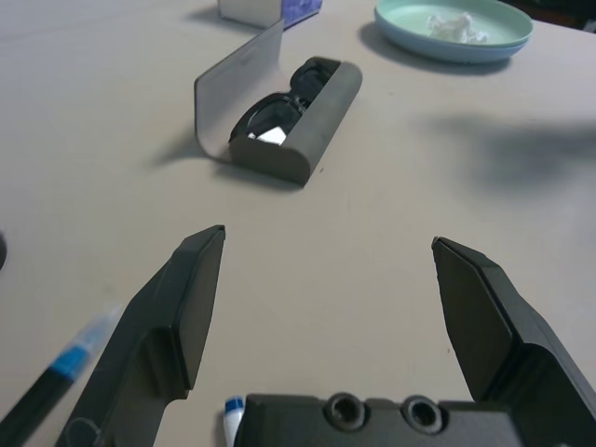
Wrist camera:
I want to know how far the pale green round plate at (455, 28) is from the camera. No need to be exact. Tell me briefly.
About 49 cm from the camera.
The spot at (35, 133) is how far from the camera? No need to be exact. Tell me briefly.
Roughly 30 cm from the viewpoint.
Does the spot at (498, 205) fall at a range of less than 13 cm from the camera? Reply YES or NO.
NO
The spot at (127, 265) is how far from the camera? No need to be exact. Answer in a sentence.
I'd say 21 cm.
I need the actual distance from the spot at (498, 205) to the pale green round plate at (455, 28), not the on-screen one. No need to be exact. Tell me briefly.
About 33 cm apart.
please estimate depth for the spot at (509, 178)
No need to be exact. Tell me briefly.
30 cm.
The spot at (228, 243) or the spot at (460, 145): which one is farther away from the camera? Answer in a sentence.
My answer is the spot at (460, 145).
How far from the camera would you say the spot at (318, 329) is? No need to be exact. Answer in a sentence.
It's roughly 19 cm from the lens.
